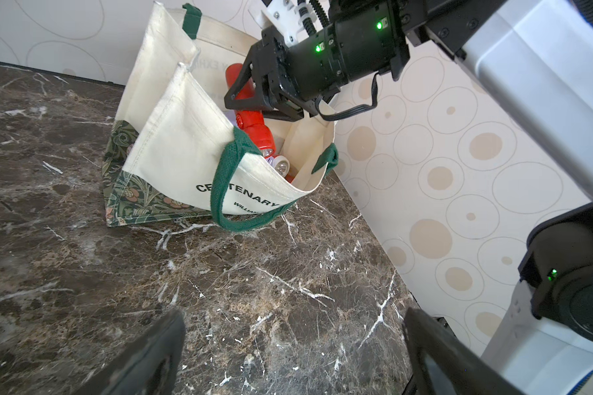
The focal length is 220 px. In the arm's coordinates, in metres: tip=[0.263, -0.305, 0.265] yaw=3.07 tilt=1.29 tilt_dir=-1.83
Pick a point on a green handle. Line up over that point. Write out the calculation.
Green handle: pixel (240, 147)
Spot straight below the gripper: (170, 385)
Offset right in the picture ≈ -0.034 m (measured parallel to the ground, though from here the point appears right of the landing spot)
Offset up in the picture ≈ 0.141 m
Picture right, in the arm's axes = (cos(yaw), sin(yaw)) = (cos(3.07), sin(3.07)) = (-0.997, 0.072)
Picture up, in the arm's axes = (-sin(yaw), cos(yaw)) = (-0.072, -0.997)
Move = offset right · picture right + offset up · picture up = -0.034 · (-0.997, 0.072) + 0.141 · (-0.072, -0.997) = (0.024, -0.143) m
New position = tip + move = (0.263, -0.305) + (0.024, -0.143) = (0.287, -0.448) m
Distance to move = √(0.024² + (-0.143)²) = 0.145 m
Lined up before moving (within 0.02 m)? 0.145 ≥ 0.02, so no
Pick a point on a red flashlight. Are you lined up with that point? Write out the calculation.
Red flashlight: pixel (249, 119)
Spot straight below the gripper: (170, 385)
Offset right in the picture ≈ -0.027 m (measured parallel to the ground, though from here the point appears right of the landing spot)
Offset up in the picture ≈ 0.241 m
Picture right, in the arm's axes = (cos(yaw), sin(yaw)) = (cos(3.07), sin(3.07)) = (-0.997, 0.072)
Picture up, in the arm's axes = (-sin(yaw), cos(yaw)) = (-0.072, -0.997)
Move = offset right · picture right + offset up · picture up = -0.027 · (-0.997, 0.072) + 0.241 · (-0.072, -0.997) = (0.010, -0.242) m
New position = tip + move = (0.263, -0.305) + (0.010, -0.242) = (0.273, -0.547) m
Distance to move = √(0.010² + (-0.242)²) = 0.242 m
Lined up (within 0.02 m)? 0.242 ≥ 0.02, so no
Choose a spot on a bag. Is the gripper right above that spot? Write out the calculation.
Bag: pixel (185, 166)
Spot straight below the gripper: (170, 385)
Offset right in the picture ≈ -0.073 m (measured parallel to the ground, though from here the point appears right of the landing spot)
Offset up in the picture ≈ 0.160 m
Picture right, in the arm's axes = (cos(yaw), sin(yaw)) = (cos(3.07), sin(3.07)) = (-0.997, 0.072)
Picture up, in the arm's axes = (-sin(yaw), cos(yaw)) = (-0.072, -0.997)
Move = offset right · picture right + offset up · picture up = -0.073 · (-0.997, 0.072) + 0.160 · (-0.072, -0.997) = (0.061, -0.165) m
New position = tip + move = (0.263, -0.305) + (0.061, -0.165) = (0.324, -0.470) m
Distance to move = √(0.061² + (-0.165)²) = 0.176 m
Lined up (within 0.02 m)? 0.176 ≥ 0.02, so no
